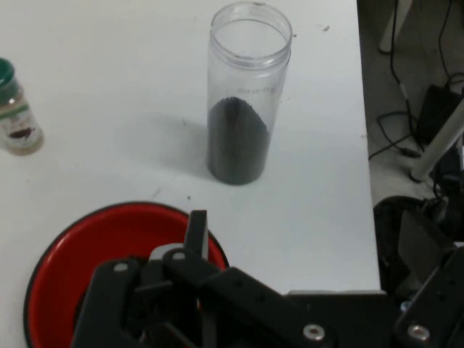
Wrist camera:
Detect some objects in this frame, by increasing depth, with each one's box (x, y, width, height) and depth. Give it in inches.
1. clear plastic jar: [207, 2, 86, 183]; 13.1 in
2. red bowl: [24, 202, 204, 146]; 14.0 in
3. spice jar: [0, 58, 43, 97]; 17.2 in
4. black power adapter: [415, 85, 48, 59]; 47.2 in

